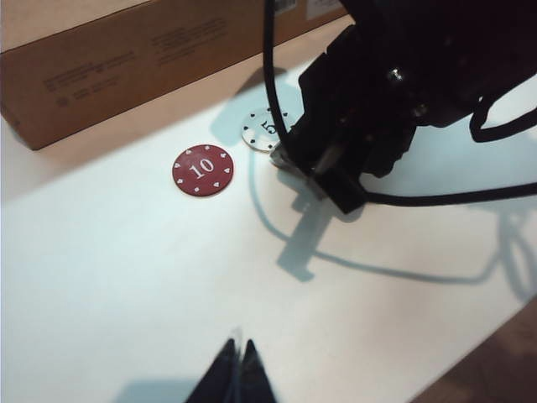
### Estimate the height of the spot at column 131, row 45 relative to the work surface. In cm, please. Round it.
4 cm.

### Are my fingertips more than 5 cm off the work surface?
Yes.

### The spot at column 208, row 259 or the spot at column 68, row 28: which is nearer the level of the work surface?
The spot at column 208, row 259.

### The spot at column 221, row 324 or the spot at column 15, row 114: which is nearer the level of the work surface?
The spot at column 221, row 324.

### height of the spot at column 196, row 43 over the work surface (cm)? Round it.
3 cm.

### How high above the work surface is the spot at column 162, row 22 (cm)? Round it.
5 cm.

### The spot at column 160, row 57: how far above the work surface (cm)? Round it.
3 cm.

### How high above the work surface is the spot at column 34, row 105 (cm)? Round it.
3 cm.

